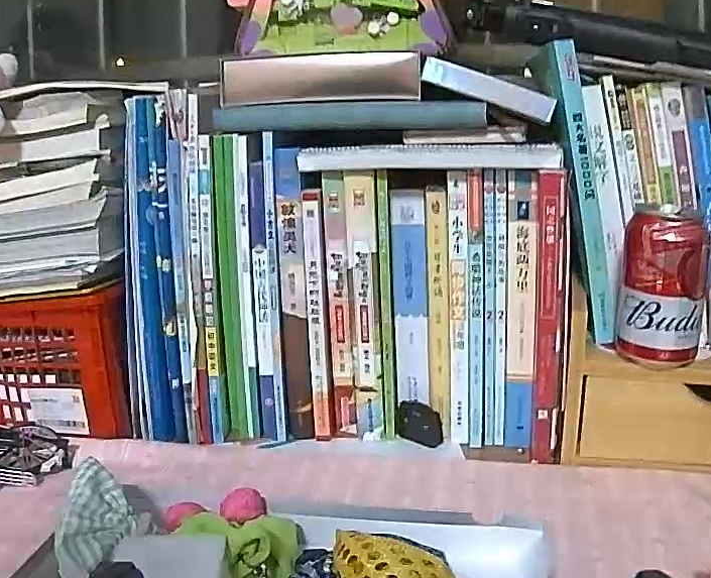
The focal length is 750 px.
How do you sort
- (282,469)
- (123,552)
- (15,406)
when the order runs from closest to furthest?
1. (123,552)
2. (282,469)
3. (15,406)

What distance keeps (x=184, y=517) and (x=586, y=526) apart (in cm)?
26.8

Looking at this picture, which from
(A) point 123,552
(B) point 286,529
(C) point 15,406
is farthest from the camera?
(C) point 15,406

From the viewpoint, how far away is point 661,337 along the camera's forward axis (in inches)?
20.43

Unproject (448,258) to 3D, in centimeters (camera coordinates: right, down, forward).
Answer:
(7.4, -2.5, 60.0)

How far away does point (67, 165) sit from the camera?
0.589 m

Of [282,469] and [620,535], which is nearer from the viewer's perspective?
[620,535]

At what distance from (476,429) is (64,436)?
36.5 cm

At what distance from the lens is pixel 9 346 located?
626mm

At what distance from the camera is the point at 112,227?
0.590 m

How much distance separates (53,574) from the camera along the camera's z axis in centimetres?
39.4

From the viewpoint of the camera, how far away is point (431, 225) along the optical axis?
1.961 feet

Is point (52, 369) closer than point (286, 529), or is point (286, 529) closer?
point (286, 529)

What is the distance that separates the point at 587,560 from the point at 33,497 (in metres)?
0.414

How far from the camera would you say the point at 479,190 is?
0.573m

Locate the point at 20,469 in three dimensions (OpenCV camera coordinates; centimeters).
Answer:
(-27.7, 14.0, 56.2)

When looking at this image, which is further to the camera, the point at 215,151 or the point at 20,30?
the point at 20,30

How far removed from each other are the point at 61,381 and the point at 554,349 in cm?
41.6

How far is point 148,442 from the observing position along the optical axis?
0.630m

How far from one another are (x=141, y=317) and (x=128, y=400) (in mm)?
79

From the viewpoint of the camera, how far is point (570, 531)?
474 millimetres

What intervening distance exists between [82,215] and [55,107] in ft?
0.365

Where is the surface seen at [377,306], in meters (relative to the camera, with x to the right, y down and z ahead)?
(0.018, 0.014, 0.614)
